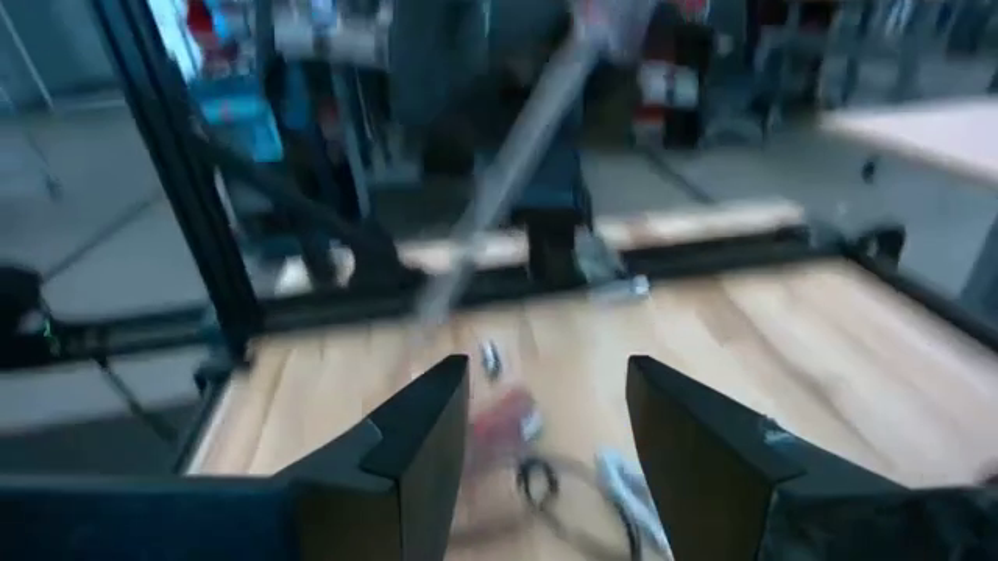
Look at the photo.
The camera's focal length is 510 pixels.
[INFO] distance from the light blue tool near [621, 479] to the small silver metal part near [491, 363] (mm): 174
